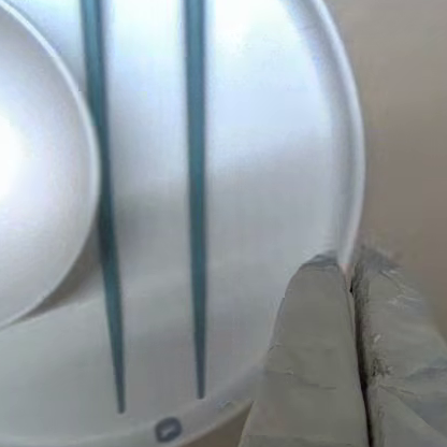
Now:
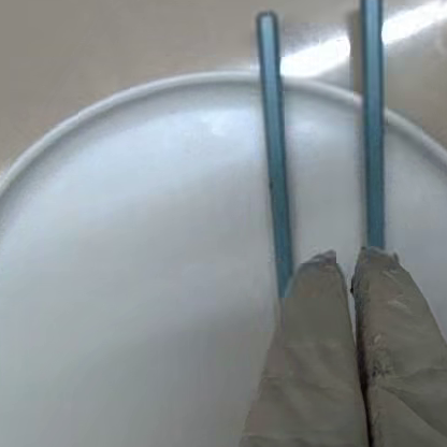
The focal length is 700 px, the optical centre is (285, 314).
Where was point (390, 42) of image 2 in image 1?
out of view
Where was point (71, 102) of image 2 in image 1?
out of view
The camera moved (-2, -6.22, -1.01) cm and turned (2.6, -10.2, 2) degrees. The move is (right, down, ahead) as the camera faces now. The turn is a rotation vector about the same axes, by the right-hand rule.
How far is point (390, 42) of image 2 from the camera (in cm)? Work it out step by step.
In image 1: out of view, so can't triangulate
Estimated depth: about 31.3 cm
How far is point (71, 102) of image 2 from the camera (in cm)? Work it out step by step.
In image 1: out of view, so can't triangulate
Estimated depth: about 32.0 cm
